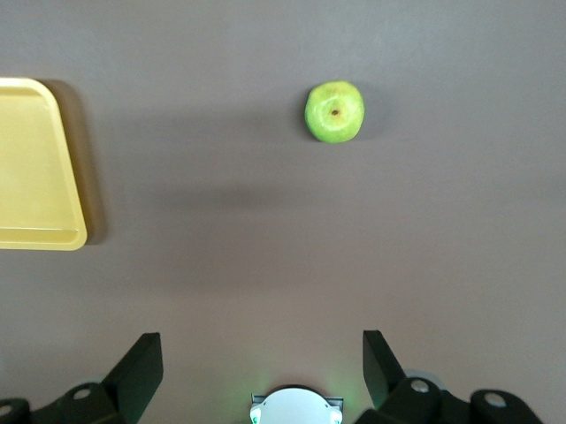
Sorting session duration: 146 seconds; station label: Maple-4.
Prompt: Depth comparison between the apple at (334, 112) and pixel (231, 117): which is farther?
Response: Pixel (231, 117)

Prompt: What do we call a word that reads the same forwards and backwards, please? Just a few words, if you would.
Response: A palindrome

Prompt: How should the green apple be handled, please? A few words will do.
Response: Grip gently to avoid bruising.

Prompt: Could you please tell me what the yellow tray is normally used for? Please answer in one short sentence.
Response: It is normally used for holding or carrying items.

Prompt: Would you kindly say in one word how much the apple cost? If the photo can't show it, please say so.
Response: Unknown

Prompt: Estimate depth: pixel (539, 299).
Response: About 57.3 cm

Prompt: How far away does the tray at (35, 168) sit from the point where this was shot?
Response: About 53.1 cm

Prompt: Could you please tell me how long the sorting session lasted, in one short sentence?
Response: The sorting session lasted 146 seconds.

